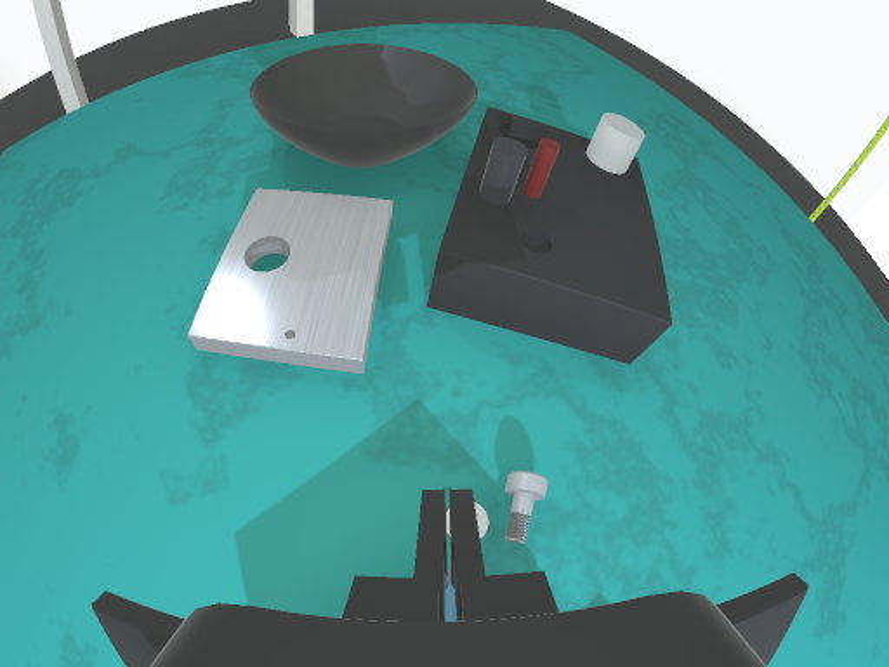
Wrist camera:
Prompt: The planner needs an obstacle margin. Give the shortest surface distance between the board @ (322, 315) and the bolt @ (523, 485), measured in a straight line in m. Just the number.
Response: 0.087

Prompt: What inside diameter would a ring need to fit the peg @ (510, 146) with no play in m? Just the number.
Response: 0.019

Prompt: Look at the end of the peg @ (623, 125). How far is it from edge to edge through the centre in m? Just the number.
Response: 0.034

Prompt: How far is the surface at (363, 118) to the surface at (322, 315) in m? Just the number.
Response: 0.224

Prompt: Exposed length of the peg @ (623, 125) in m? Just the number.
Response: 0.033

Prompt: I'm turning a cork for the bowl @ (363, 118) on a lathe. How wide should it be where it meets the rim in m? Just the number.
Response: 0.172

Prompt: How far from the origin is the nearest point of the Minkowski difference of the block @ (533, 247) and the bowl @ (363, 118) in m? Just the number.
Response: 0.012

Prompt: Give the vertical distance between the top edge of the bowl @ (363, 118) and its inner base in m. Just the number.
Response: 0.058

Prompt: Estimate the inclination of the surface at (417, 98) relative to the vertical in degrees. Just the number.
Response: 42

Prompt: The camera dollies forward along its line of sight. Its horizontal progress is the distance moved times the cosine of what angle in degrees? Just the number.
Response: 57

